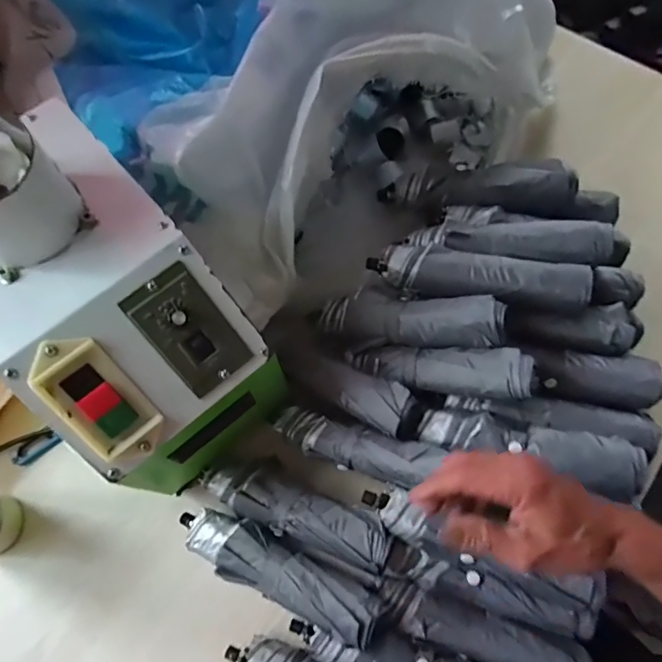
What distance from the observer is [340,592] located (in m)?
0.430

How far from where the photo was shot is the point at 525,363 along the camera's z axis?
448 mm

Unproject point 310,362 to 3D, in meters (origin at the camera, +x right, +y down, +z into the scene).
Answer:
(-0.022, 0.038, 0.530)

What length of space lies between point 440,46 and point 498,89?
10.8cm

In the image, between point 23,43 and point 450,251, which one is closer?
point 450,251

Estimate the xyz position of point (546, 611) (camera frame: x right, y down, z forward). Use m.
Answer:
(0.207, 0.270, 0.439)

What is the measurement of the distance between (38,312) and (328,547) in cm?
32.4

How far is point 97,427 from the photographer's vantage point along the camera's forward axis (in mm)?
377

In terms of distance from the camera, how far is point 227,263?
502mm

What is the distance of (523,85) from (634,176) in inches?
12.88

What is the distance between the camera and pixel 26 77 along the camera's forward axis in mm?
672

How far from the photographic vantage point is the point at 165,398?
39.7cm

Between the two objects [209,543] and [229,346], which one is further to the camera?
[209,543]

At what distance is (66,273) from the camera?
387 millimetres

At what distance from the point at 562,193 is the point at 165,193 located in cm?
42.8

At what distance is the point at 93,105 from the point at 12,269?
0.236m

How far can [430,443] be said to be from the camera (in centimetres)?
47.3

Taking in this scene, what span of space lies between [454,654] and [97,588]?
386 millimetres

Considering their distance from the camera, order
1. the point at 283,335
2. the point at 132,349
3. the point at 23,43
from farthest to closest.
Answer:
the point at 23,43 > the point at 283,335 > the point at 132,349

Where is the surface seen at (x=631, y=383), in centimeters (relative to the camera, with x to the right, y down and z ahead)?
(29.3, 5.3, 46.3)

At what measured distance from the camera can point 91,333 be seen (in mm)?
377

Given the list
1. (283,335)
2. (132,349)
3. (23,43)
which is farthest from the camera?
(23,43)
